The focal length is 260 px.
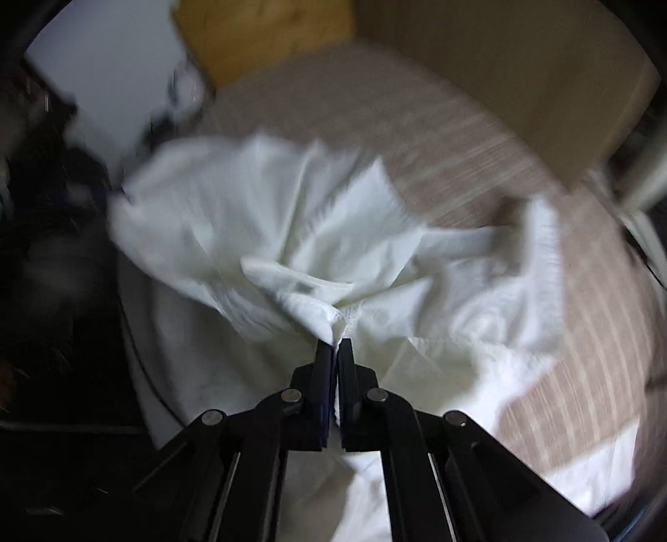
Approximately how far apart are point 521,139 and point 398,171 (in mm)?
228

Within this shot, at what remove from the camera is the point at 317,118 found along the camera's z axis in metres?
0.345

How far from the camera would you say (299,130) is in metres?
0.342

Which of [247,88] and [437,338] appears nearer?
[437,338]

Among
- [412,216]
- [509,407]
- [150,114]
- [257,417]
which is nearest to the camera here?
[257,417]

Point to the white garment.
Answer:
(292,225)

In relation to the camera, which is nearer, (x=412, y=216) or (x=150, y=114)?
(x=412, y=216)

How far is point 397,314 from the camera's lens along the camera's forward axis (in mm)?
210

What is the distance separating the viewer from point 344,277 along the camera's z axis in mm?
212

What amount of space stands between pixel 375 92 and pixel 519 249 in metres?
0.335

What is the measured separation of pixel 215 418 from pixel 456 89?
1.726 ft

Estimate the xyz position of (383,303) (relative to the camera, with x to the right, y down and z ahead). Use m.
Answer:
(0.042, 0.021, 0.208)

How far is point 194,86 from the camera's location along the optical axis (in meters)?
0.392

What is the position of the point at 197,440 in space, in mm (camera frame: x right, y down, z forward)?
(-38, 46, 55)

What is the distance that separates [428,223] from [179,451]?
273 millimetres

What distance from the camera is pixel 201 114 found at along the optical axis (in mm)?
436

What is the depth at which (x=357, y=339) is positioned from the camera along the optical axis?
202 mm

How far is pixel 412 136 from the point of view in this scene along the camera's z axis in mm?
299
